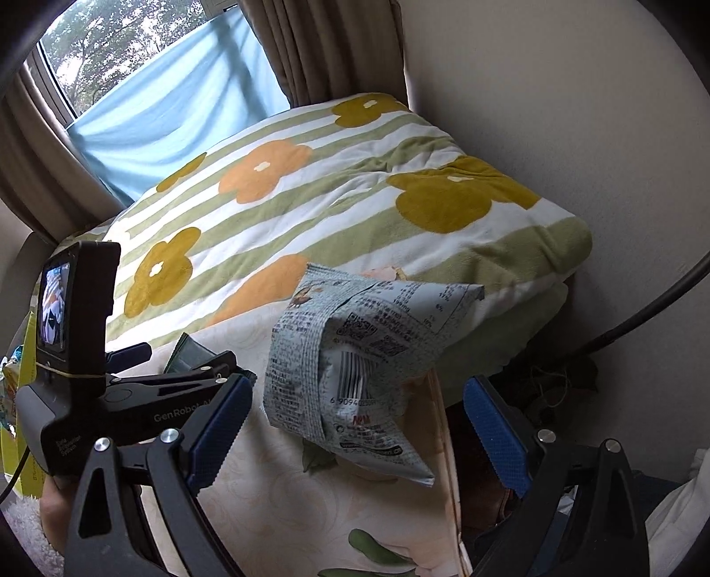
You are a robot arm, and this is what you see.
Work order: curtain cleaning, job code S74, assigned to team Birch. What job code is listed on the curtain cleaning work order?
S74
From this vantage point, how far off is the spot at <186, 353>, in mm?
212 mm
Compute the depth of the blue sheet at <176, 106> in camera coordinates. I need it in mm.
802 mm
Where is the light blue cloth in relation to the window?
The light blue cloth hangs across the lower part of the window.
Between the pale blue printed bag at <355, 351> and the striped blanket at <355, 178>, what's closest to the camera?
the pale blue printed bag
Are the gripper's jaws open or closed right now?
They are open.
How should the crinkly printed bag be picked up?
Grip it gently around the middle so that it doesn't tear or crush what's inside.
